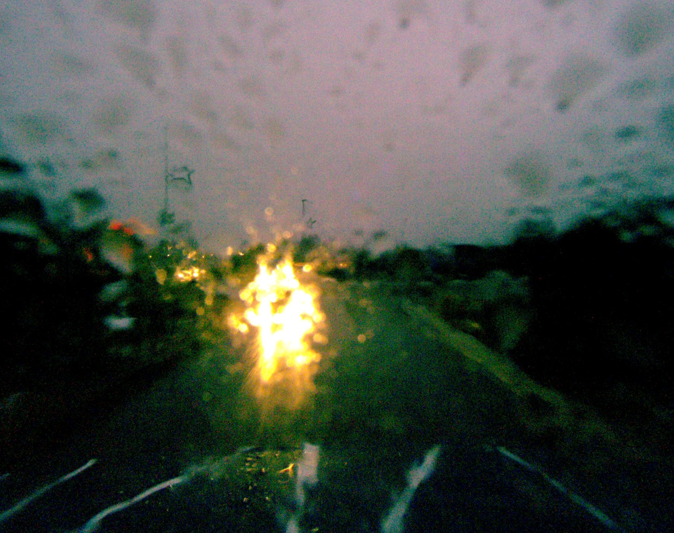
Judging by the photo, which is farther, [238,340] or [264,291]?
[264,291]

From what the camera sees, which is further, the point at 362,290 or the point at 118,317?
the point at 362,290

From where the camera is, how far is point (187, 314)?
9935 mm

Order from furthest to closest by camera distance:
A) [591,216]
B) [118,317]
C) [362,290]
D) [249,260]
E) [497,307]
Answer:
[249,260] → [362,290] → [118,317] → [497,307] → [591,216]

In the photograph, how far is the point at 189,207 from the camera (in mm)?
14033

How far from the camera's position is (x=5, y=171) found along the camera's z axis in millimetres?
13119

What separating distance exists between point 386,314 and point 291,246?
45.2m

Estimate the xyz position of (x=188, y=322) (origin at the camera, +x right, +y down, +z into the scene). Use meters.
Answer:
(-3.86, 1.45, 9.34)

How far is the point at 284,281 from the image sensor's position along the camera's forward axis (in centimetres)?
1657

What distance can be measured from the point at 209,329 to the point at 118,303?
24.4ft

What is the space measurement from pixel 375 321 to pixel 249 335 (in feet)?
11.0

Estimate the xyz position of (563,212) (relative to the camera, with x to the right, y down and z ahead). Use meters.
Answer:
(2.62, -0.62, 4.46)

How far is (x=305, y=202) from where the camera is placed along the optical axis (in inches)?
1616

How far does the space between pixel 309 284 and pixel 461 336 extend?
1653cm

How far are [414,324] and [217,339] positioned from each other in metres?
4.64

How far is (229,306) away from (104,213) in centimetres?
578

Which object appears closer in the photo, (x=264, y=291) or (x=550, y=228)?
(x=550, y=228)

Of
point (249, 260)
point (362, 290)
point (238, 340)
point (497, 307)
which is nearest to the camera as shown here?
point (238, 340)

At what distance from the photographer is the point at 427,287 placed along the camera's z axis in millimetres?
19940

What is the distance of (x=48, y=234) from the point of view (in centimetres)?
1419

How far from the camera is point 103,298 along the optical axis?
10862 millimetres

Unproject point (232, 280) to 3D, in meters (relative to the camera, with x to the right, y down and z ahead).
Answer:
(-10.81, 1.54, 37.42)

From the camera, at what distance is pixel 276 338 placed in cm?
776
